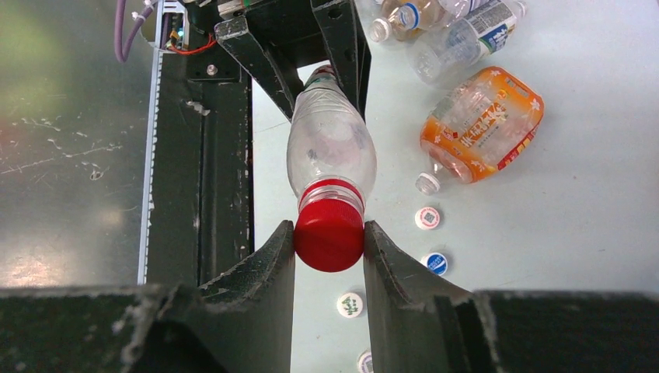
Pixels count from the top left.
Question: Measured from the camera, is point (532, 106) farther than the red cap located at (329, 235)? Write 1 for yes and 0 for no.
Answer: 1

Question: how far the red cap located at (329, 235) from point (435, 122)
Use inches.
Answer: Approx. 13.5 inches

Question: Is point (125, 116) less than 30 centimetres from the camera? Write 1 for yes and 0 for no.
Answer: 0

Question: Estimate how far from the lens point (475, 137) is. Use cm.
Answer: Approx. 43.6 centimetres

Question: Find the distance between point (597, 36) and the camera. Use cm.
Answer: Approx. 54.8 centimetres

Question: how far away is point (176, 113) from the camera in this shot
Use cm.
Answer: Approx. 44.2 centimetres

